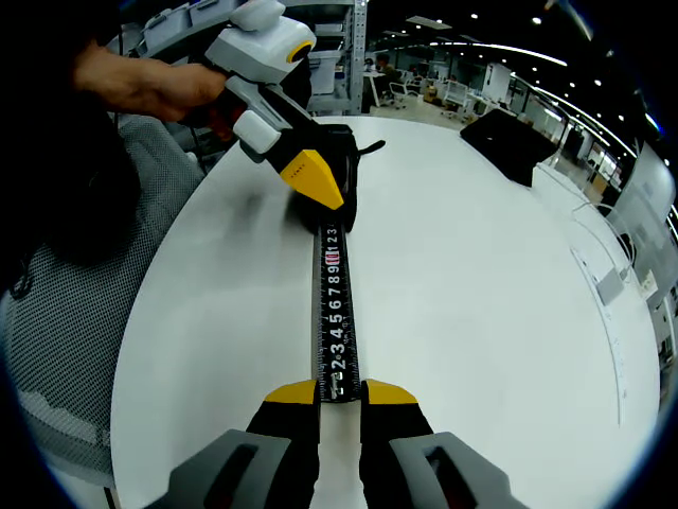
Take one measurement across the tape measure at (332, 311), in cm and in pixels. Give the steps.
Real span ≈ 2.3 cm
Endpoints: (314, 313), (352, 310)
Apparent span = √((352 - 314)² + (313 - 310)²) = 38 px
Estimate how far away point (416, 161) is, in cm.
30.7
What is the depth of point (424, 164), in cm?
30.3
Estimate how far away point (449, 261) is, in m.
0.189
